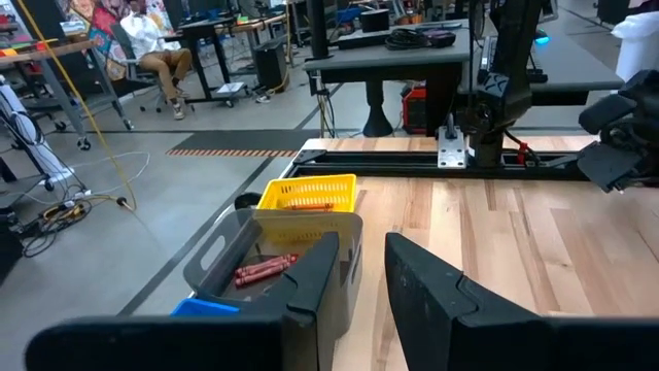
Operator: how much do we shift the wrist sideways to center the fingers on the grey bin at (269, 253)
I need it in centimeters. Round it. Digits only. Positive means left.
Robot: +11
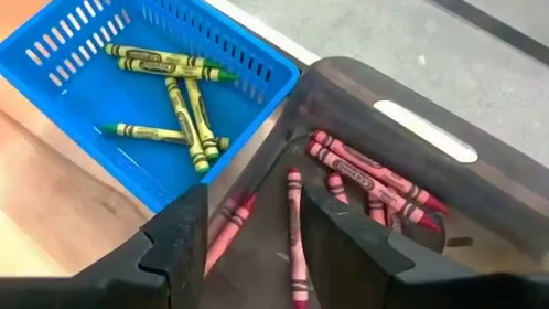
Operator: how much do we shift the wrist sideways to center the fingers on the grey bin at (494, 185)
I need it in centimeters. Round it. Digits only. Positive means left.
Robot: -13
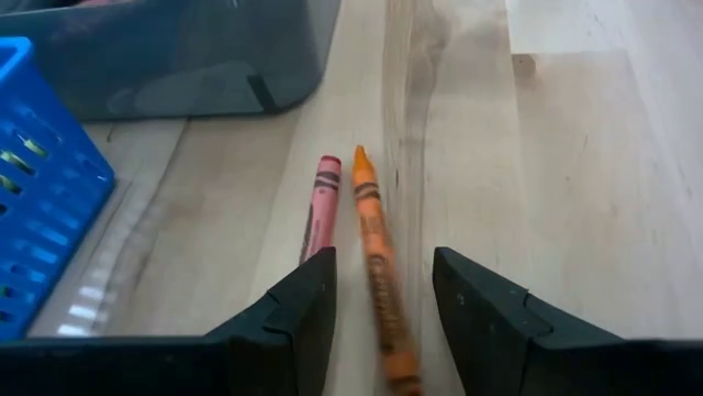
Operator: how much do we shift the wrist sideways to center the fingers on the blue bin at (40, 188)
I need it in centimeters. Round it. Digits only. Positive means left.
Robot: +11
